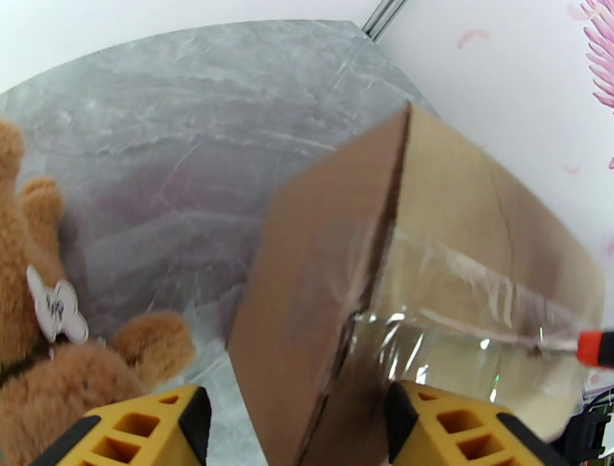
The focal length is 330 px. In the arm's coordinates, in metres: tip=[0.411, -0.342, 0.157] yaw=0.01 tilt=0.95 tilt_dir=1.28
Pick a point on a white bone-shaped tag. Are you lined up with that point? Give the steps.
White bone-shaped tag: at (58, 316)
Going straight down, the gripper lands at: (308, 397)
Offset right in the image ≈ -0.105 m
Offset up in the image ≈ 0.022 m
Image right, in the arm's axes = (cos(yaw), sin(yaw)) = (cos(0.01), sin(0.01)) = (1.000, 0.010)
Image up, in the arm's axes = (-sin(yaw), cos(yaw)) = (-0.010, 1.000)
Move = offset right × image right + offset up × image up = -0.105 × (1.000, 0.010) + 0.022 × (-0.010, 1.000) = (-0.105, 0.021) m
Target = tip + move = (0.411, -0.342) + (-0.105, 0.021) = (0.306, -0.321) m
Distance to move = √((-0.105)² + 0.021²) = 0.107 m
Lined up (within 0.02 m)? 0.107 ≥ 0.02, so no
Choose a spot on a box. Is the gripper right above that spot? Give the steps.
Box: at (406, 256)
Going straight down, the gripper lands at: (308, 397)
Offset right in the image ≈ 0.019 m
Offset up in the image ≈ 0.040 m
Image right, in the arm's axes = (cos(yaw), sin(yaw)) = (cos(0.01), sin(0.01)) = (1.000, 0.010)
Image up, in the arm's axes = (-sin(yaw), cos(yaw)) = (-0.010, 1.000)
Move = offset right × image right + offset up × image up = 0.019 × (1.000, 0.010) + 0.040 × (-0.010, 1.000) = (0.019, 0.040) m
Target = tip + move = (0.411, -0.342) + (0.019, 0.040) = (0.430, -0.302) m
Distance to move = √(0.019² + 0.040²) = 0.044 m
Lined up (within 0.02 m)? 0.044 ≥ 0.02, so no
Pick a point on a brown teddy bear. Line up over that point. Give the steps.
Brown teddy bear: at (52, 381)
Going straight down, the gripper lands at: (308, 397)
Offset right in the image ≈ -0.096 m
Offset up in the image ≈ -0.009 m (as if seen from straight overhead; perspective puts the point's pixel above the landing spot)
Image right, in the arm's axes = (cos(yaw), sin(yaw)) = (cos(0.01), sin(0.01)) = (1.000, 0.010)
Image up, in the arm's axes = (-sin(yaw), cos(yaw)) = (-0.010, 1.000)
Move = offset right × image right + offset up × image up = -0.096 × (1.000, 0.010) + (-0.009) × (-0.010, 1.000) = (-0.096, -0.010) m
Target = tip + move = (0.411, -0.342) + (-0.096, -0.010) = (0.315, -0.352) m
Distance to move = √((-0.096)² + (-0.010)²) = 0.097 m
Lined up already (within 0.02 m)? 0.097 ≥ 0.02, so no
